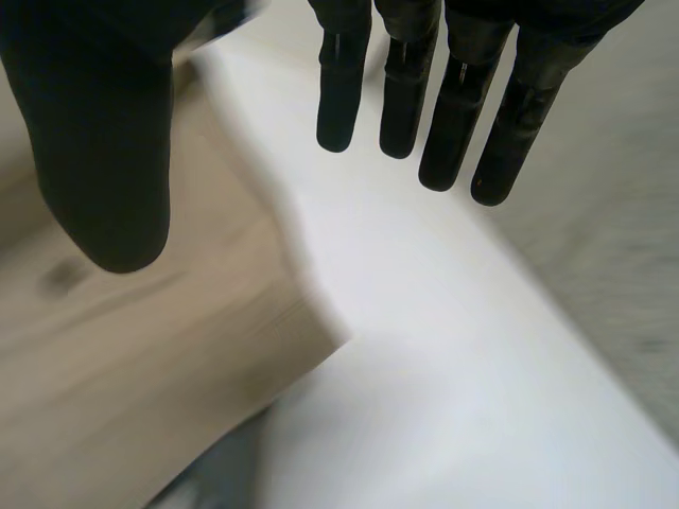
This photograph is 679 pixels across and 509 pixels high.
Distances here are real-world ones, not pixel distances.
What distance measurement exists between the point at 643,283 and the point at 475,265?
233 millimetres

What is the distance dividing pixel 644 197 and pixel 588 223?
0.080 metres

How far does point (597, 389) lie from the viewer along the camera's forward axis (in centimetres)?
55.4

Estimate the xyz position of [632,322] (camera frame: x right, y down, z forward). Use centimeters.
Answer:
(43.2, 10.5, 60.1)

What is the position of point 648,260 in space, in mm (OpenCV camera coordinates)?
(443, 13, 586)

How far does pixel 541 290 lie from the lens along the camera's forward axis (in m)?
0.698

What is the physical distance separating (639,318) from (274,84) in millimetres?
693

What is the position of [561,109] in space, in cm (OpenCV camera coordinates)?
(36.6, -22.9, 67.1)

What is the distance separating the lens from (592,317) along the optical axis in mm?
641

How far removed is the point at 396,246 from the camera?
0.554 metres

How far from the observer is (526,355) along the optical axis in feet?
1.716

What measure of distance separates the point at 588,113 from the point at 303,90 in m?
0.484

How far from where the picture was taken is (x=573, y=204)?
66.1 cm

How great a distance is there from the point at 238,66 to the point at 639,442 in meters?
0.819

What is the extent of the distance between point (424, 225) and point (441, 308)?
0.167m

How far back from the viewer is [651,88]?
0.581 m

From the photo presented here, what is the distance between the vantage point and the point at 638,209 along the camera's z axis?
59.6 cm

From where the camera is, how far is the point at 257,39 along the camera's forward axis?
0.799 metres
